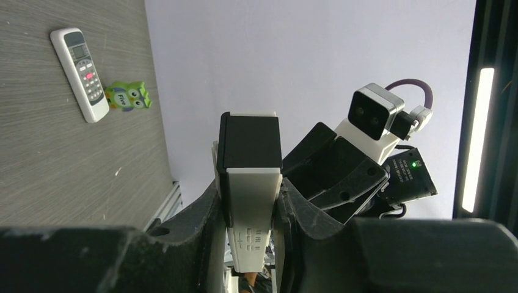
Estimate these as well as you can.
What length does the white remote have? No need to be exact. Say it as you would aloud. Five inches.
